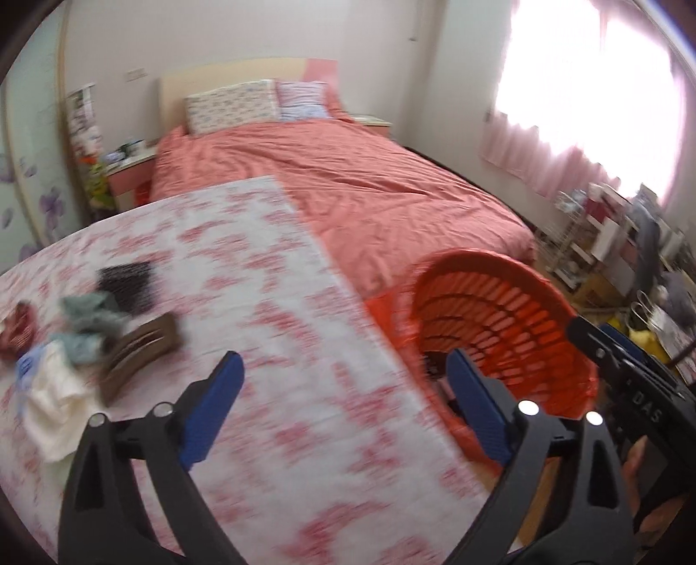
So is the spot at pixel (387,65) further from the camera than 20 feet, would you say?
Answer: No.
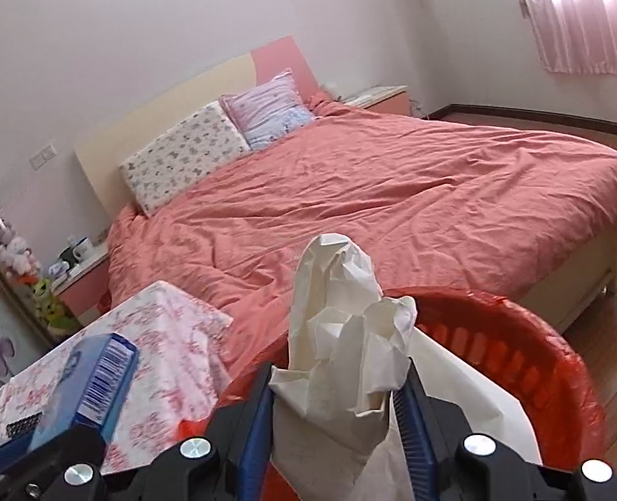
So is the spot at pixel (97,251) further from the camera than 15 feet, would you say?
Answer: No.
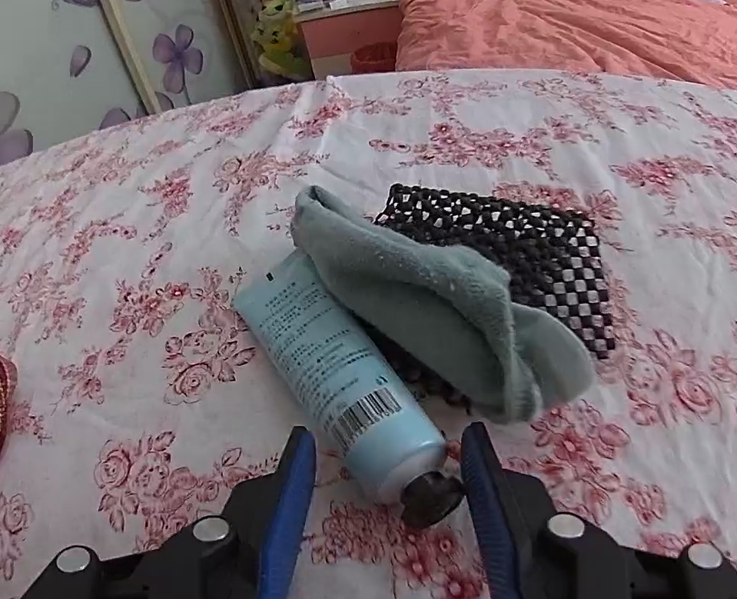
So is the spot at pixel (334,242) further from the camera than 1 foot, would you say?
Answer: No.
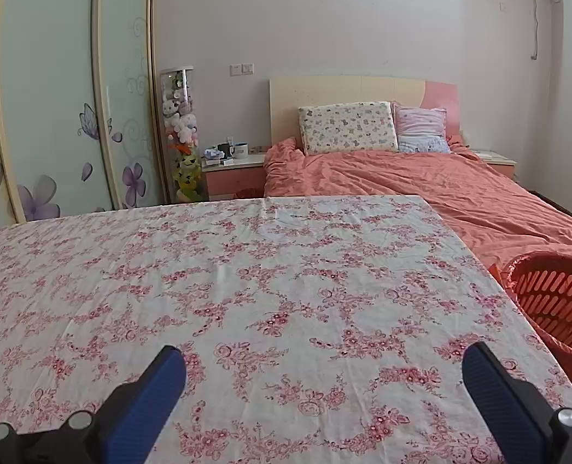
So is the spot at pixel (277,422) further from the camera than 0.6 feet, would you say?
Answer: Yes.
